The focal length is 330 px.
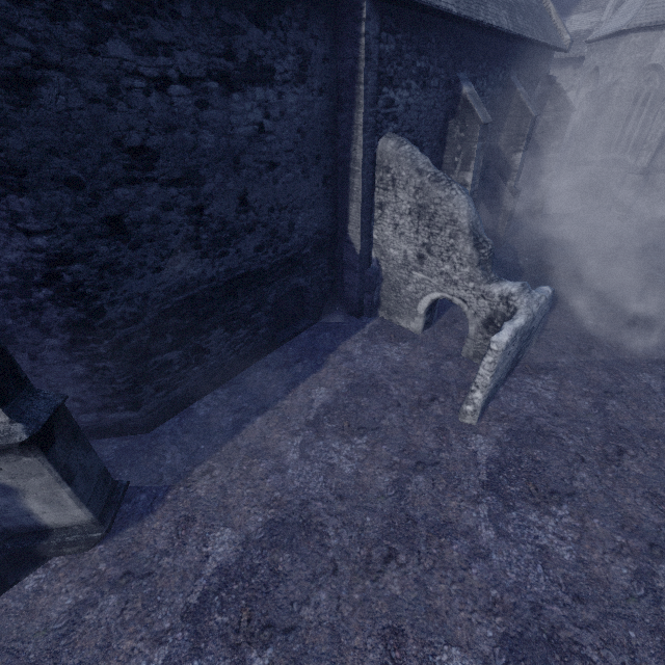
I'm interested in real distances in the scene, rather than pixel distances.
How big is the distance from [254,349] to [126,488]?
375 centimetres

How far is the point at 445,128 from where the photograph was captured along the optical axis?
9727mm

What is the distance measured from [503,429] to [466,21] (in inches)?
372

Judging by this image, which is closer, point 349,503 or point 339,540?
point 339,540

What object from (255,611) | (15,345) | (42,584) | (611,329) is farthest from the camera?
(611,329)

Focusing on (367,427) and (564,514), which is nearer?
(564,514)

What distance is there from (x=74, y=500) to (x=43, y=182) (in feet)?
13.5

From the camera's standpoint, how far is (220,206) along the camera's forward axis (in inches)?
239

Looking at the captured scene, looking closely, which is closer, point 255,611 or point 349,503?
point 255,611

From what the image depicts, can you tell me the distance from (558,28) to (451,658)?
799 inches

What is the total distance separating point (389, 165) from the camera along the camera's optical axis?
7.71 meters

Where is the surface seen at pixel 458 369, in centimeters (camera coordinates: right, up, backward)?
(303, -88, -797)

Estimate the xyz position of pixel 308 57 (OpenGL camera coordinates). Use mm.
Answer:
(-464, 5218, -6312)

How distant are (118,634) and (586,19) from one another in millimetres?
32137

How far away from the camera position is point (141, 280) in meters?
5.48

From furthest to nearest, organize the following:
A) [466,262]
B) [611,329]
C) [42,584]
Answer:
[611,329] > [466,262] > [42,584]

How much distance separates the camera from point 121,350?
5645 millimetres

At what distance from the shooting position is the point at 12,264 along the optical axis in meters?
4.51

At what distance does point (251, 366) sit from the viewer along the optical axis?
8.25 meters

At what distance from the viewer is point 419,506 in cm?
530

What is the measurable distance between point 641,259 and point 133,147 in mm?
17048

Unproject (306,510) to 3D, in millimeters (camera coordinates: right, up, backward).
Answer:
(-422, -2837, -5293)

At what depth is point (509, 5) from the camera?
402 inches
